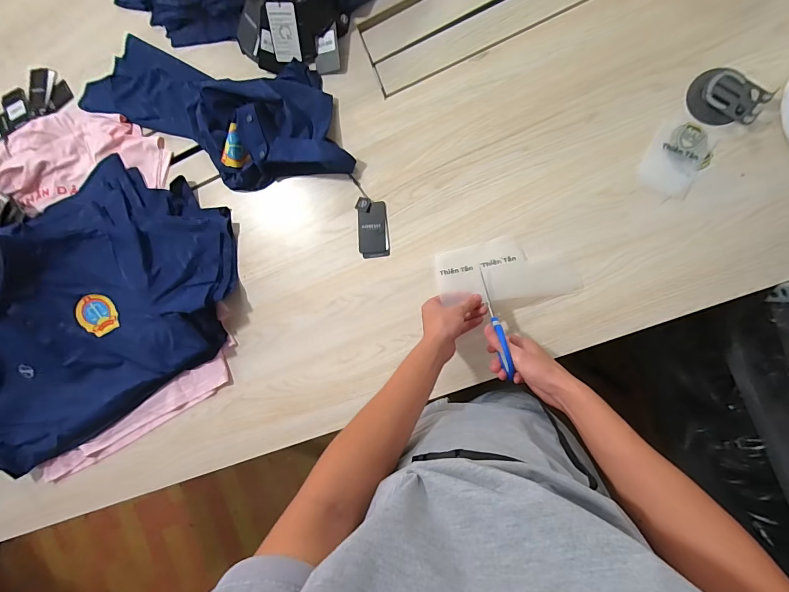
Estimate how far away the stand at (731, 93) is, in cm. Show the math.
Endpoints: (686, 93), (776, 93)
Real size ≈ 13.6 cm
Apparent size = 776 - 686 = 90 px
Focal length ≈ 370 px
Depth = focal length × real size / apparent size = 370 × 13.6 / 90 = 55.9 cm
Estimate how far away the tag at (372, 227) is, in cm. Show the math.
Endpoints: (367, 197), (372, 258)
Real size ≈ 10.8 cm
Apparent size = √((372 - 367)² + (258 - 197)²) = 61 px
Depth = focal length × real size / apparent size = 370 × 10.8 / 61 = 65.5 cm
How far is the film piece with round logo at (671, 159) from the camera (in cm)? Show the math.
Endpoints: (701, 125), (652, 189)
Real size ≈ 12.6 cm
Apparent size = √((701 - 652)² + (189 - 125)²) = 81 px
Depth = focal length × real size / apparent size = 370 × 12.6 / 81 = 57.6 cm
